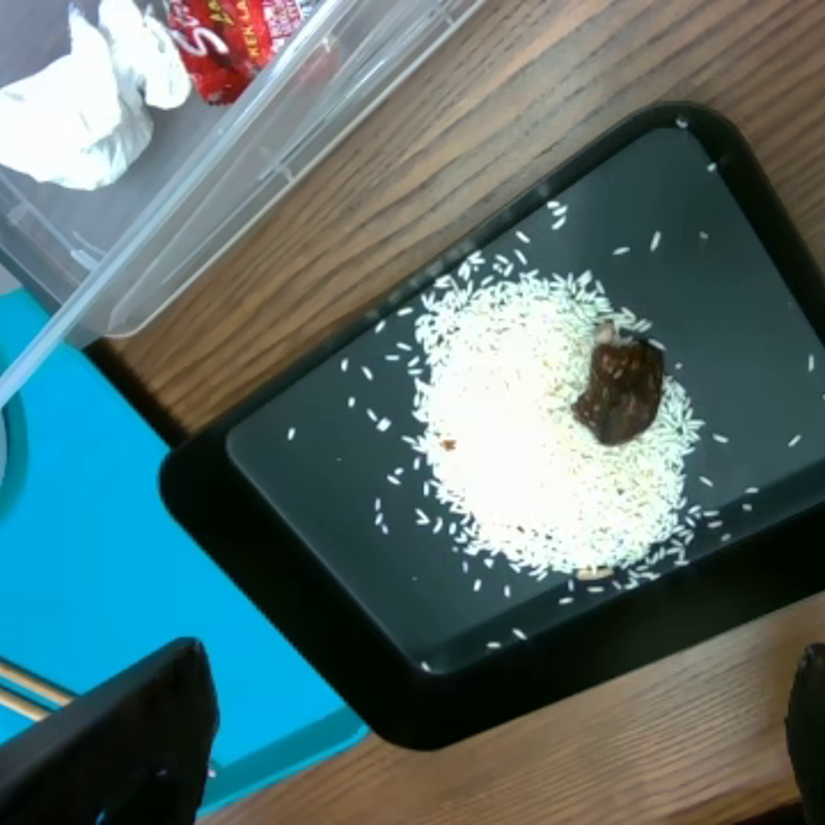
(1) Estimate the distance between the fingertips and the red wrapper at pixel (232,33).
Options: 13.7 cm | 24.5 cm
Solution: 24.5 cm
